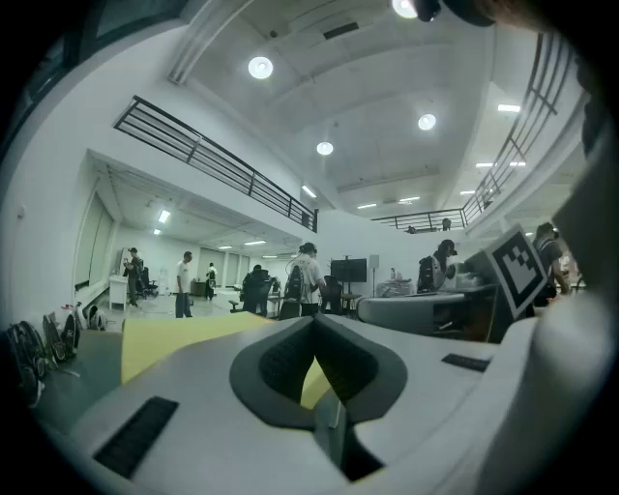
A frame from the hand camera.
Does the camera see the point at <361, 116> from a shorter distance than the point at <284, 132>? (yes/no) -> yes
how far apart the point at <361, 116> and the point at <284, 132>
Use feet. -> 7.9 feet
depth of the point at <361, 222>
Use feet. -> 15.3 feet
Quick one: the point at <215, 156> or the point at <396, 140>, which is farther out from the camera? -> the point at <396, 140>
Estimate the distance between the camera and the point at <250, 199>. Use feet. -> 9.6 feet
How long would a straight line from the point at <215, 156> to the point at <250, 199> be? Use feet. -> 3.9 feet
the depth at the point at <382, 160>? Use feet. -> 16.2 feet
